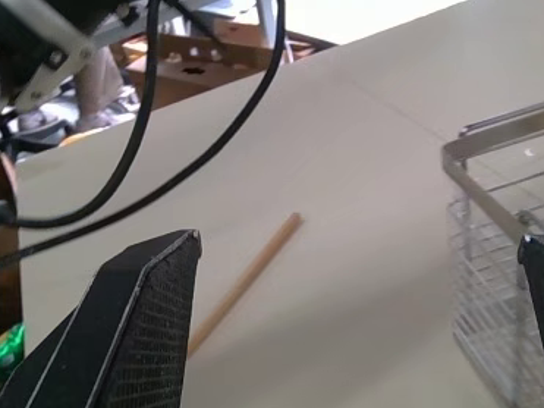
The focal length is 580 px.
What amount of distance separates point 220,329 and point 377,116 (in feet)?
1.02

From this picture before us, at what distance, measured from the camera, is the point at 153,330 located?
7.5 centimetres

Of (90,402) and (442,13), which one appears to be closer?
(90,402)

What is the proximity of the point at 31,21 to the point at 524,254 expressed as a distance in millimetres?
219

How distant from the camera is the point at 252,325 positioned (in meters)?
0.40

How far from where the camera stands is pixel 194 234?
0.338 feet

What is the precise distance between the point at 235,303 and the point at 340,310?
0.262ft

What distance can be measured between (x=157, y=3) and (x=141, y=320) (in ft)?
0.74

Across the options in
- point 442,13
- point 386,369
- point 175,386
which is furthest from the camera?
point 442,13

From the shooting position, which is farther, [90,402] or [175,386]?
[175,386]

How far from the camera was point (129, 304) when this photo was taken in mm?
70

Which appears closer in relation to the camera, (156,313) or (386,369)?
(156,313)

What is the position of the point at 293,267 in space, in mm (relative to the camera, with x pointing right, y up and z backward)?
(17, -49, -444)

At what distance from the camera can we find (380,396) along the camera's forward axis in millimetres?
333

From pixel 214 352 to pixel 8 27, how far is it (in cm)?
23.9

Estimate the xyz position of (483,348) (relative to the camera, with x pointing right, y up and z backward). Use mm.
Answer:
(118, -81, -320)

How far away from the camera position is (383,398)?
333mm

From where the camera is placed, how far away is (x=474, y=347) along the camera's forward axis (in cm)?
33.0

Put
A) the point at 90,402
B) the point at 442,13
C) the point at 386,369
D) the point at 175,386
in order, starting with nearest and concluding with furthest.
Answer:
1. the point at 90,402
2. the point at 175,386
3. the point at 386,369
4. the point at 442,13

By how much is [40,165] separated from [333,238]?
15.97 inches

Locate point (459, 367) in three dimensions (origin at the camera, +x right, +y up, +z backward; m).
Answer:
(0.111, -0.097, -0.339)

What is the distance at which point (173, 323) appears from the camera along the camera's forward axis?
0.09 m

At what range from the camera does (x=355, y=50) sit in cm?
77.1
